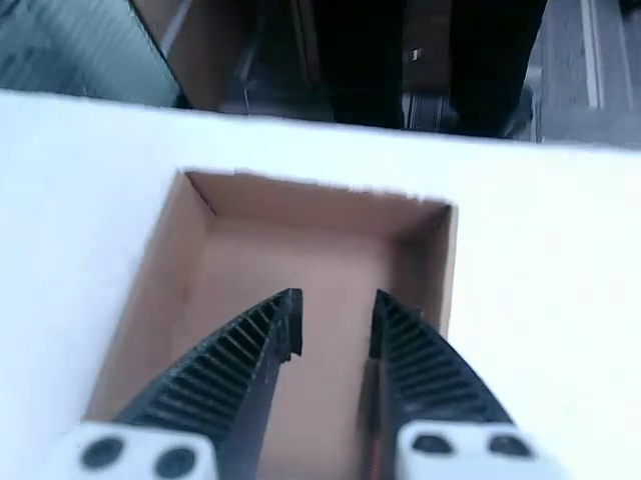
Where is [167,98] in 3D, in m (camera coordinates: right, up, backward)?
(-0.370, 0.324, -1.035)

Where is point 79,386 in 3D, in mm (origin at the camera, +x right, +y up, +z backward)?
(-142, -83, -256)

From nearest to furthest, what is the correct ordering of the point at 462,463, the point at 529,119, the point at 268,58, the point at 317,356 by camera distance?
1. the point at 462,463
2. the point at 317,356
3. the point at 529,119
4. the point at 268,58

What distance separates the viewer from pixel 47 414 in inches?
9.88

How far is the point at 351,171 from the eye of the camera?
29.7 cm

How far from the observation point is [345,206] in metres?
0.25

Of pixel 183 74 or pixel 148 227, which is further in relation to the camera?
pixel 183 74

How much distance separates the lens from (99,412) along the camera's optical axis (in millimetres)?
210

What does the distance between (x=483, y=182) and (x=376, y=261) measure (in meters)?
0.09

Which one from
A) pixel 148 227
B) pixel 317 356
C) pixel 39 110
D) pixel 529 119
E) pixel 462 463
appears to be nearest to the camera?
pixel 462 463

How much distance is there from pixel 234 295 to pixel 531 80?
1.08 m

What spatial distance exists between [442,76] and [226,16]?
0.57m

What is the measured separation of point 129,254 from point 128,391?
93 mm

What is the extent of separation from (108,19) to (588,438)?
960mm

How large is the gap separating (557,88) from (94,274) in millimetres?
1122

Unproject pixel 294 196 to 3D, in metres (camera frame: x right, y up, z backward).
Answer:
(-0.019, 0.024, -0.252)

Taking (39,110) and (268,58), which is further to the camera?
(268,58)

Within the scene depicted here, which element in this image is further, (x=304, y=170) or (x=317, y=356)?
(x=304, y=170)

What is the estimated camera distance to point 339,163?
0.988ft

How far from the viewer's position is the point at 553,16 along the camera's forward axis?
3.844ft

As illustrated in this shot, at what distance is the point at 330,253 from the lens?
27.4 centimetres

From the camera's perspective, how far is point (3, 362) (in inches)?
10.46

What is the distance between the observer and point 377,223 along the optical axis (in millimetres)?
263
